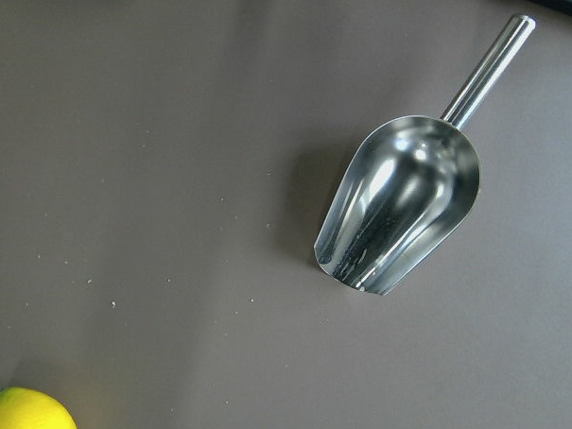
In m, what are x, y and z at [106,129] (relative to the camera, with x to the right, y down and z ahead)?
(-0.147, -0.069, 0.356)

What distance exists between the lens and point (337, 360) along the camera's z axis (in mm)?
365

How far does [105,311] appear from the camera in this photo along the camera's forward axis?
357 millimetres

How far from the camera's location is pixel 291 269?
0.363m

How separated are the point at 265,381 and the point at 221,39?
0.935 ft

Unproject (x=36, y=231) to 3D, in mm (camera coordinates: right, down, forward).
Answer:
(-203, 13, 355)

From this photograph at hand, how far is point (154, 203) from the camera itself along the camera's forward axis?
0.358 metres

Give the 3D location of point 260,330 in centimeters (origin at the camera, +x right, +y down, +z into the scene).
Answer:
(-2.1, 9.6, 36.2)

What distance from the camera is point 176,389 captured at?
36.0cm

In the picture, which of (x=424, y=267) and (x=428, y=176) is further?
(x=424, y=267)

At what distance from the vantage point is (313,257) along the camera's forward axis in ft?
1.192

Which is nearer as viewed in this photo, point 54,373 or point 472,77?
point 472,77

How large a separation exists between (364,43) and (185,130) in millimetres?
165

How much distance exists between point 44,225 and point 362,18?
1.025 feet

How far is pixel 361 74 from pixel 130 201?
21.9cm

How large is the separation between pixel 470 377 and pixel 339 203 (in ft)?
0.613

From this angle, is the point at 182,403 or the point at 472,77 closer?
the point at 472,77

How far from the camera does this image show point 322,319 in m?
0.364

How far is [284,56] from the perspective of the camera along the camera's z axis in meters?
0.362

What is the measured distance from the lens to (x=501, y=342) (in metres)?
0.370

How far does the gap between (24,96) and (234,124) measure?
0.172 metres
